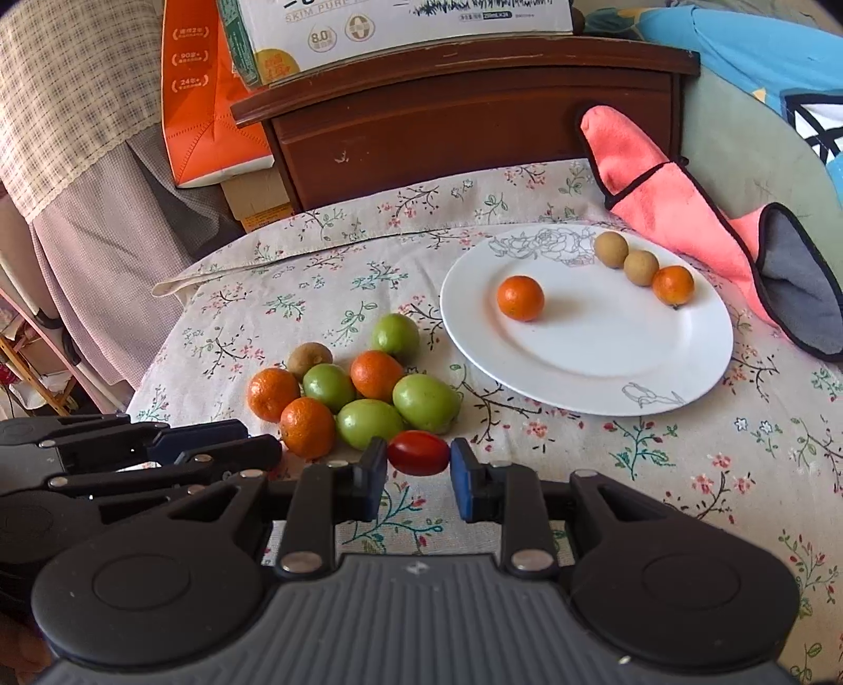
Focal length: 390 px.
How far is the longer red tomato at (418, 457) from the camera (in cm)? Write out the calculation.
Actual size ≈ 1.6 cm
Opposite edges: (418, 430), (418, 475)
Apparent size = 475 − 430 = 45 px
Depth = focal length × actual size ÷ apparent size = 390 × 1.6 ÷ 45 = 13.9 cm
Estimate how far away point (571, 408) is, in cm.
17.9
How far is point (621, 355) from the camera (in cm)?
21.0
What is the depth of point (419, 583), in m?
0.052
